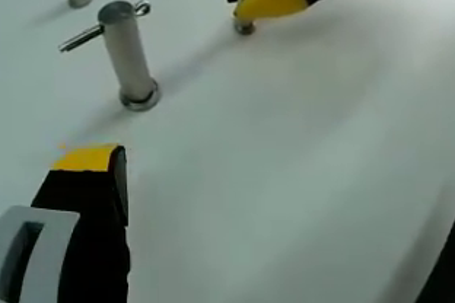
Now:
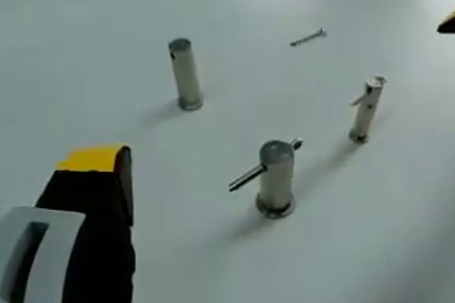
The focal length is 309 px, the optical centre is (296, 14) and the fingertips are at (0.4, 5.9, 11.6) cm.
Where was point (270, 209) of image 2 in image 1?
[130, 99]
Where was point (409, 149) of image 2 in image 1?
[303, 45]
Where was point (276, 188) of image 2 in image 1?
[132, 74]
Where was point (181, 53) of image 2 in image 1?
out of view
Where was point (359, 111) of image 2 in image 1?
out of view
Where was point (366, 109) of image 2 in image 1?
out of view
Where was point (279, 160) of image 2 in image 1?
[117, 20]
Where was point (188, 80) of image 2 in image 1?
out of view
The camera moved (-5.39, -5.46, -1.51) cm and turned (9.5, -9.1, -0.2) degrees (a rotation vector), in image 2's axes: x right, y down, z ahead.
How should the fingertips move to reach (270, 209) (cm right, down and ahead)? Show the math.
Match in image 1: (130, 99)
Lens distortion: too large to triangulate
Depth by eye: about 17.4 cm
Right of the camera: about -1.7 cm
Down from the camera: about 12.9 cm
Offset = (right, down, depth) - fingertips = (-1.7, 12.9, 17.4) - (0.4, 5.9, 11.6) = (-2.1, 7.0, 5.8) cm
Is that point where the fingertips would close? no
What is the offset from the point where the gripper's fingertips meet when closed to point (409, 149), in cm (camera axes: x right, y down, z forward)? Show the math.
Match in image 1: (303, 45)
Lens distortion: too large to triangulate
Depth by eye: about 23.1 cm
Right of the camera: about 9.5 cm
Down from the camera: about 11.4 cm
Offset = (right, down, depth) - fingertips = (9.5, 11.4, 23.1) - (0.4, 5.9, 11.6) = (9.1, 5.5, 11.5) cm
Is that point where the fingertips would close? no
